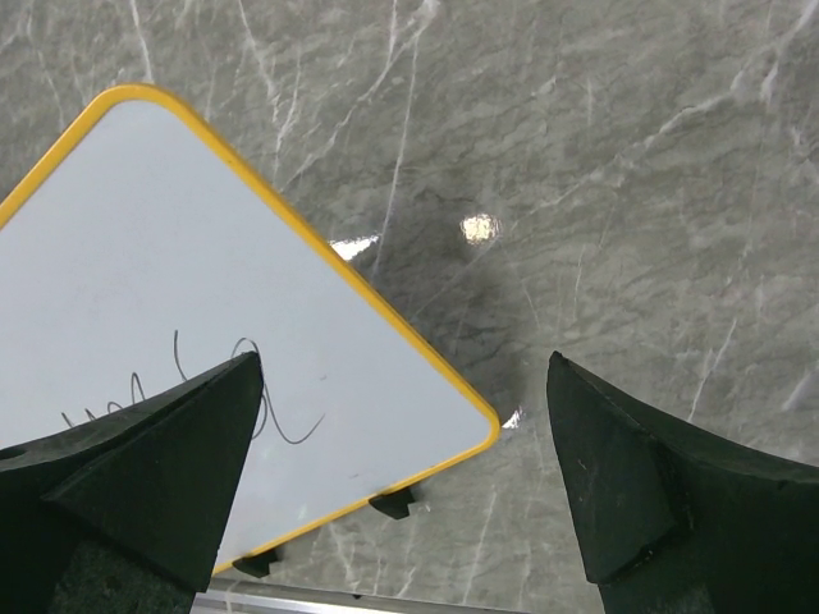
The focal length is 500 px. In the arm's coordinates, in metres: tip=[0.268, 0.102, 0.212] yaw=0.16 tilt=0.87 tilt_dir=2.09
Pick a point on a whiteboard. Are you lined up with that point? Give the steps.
Whiteboard: pixel (155, 261)
Spot straight below the gripper: (533, 311)
Gap right in the image ~ -0.152 m
Gap up in the image ~ 0.033 m
Image right, in the arm's axes = (cos(yaw), sin(yaw)) = (cos(0.16), sin(0.16)) = (0.987, 0.159)
Image up, in the arm's axes = (-sin(yaw), cos(yaw)) = (-0.159, 0.987)
Move = gap right * image right + gap up * image up = -0.152 * (0.987, 0.159) + 0.033 * (-0.159, 0.987) = (-0.155, 0.008) m
Goal = tip + move = (0.268, 0.102) + (-0.155, 0.008) = (0.113, 0.110) m
Length of the move = sqrt((-0.155)**2 + 0.008**2) = 0.155 m
Lined up (within 0.02 m)? 0.155 >= 0.02, so no
